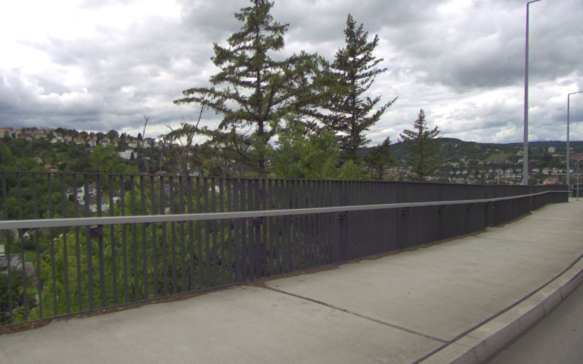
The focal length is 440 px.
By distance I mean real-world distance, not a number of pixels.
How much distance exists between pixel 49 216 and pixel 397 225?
644 cm

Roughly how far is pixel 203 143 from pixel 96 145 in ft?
22.0

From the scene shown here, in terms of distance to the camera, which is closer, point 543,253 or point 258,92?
point 543,253

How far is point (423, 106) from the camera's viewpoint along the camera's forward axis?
27187mm

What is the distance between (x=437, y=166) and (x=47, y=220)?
26806mm

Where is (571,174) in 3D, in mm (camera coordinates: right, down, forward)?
(27919, -743, 47978)

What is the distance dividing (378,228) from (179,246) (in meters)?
3.50

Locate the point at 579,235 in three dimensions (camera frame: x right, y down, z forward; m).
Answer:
(7.48, 1.36, 12.54)

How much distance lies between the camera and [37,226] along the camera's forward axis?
3.42 m

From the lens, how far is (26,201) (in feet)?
11.1

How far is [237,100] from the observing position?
17.6 m

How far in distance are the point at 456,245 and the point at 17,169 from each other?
8456 millimetres

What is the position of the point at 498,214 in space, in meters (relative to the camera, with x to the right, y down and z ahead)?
(6.36, 0.97, 14.55)

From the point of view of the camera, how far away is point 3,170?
11.0ft

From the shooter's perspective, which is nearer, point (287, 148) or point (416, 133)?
point (287, 148)

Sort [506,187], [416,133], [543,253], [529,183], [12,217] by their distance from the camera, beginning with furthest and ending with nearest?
[416,133], [529,183], [506,187], [543,253], [12,217]

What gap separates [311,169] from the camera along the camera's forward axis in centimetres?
965

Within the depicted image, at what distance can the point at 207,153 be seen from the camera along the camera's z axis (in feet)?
54.9

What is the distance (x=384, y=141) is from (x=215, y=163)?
42.9 ft

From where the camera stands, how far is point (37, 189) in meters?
3.57

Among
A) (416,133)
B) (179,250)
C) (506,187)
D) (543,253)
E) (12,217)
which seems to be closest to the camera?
(12,217)

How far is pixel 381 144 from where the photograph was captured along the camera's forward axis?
82.9 feet

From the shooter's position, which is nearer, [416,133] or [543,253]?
[543,253]
